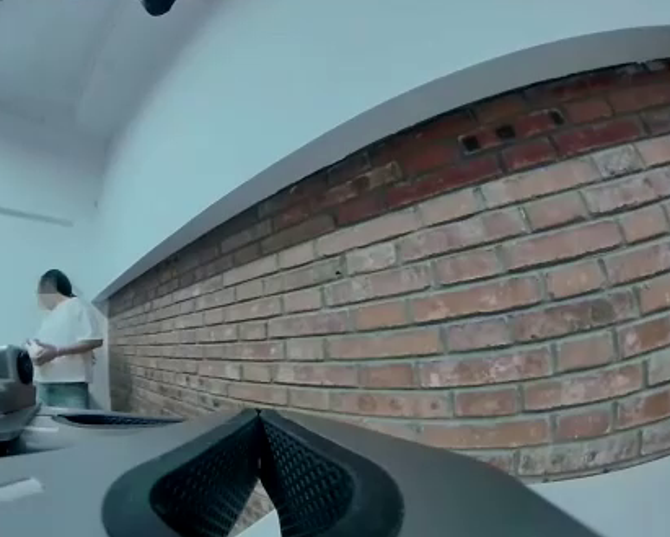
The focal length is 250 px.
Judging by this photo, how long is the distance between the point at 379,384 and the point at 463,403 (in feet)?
0.506

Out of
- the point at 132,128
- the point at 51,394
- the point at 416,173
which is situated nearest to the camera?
the point at 416,173

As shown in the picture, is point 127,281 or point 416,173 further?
point 127,281

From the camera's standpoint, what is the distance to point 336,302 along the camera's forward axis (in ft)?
1.717

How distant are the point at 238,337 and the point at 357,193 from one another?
0.483 metres

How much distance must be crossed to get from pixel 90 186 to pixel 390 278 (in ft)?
8.030

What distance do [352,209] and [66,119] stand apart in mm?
2803

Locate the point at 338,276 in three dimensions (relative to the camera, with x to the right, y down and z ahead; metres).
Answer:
(0.007, 0.017, 0.531)

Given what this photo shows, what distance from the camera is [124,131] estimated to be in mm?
1301

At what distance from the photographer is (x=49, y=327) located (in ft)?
2.280

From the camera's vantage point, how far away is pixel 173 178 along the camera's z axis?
0.706 m

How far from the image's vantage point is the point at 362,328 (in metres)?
0.489

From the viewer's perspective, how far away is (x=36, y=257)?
3.081ft

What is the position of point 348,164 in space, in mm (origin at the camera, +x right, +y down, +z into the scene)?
(37, -238, 559)

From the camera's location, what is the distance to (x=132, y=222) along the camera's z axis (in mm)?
864

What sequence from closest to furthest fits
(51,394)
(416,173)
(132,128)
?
(416,173) < (51,394) < (132,128)

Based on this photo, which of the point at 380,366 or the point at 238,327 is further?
the point at 238,327

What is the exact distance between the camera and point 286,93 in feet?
1.638

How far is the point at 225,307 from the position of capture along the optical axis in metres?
0.677

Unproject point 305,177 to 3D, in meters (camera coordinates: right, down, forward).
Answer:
(-0.067, -0.232, 0.608)

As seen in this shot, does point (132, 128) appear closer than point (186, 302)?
No

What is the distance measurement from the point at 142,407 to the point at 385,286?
4.174 ft

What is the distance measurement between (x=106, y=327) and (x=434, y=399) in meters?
2.020
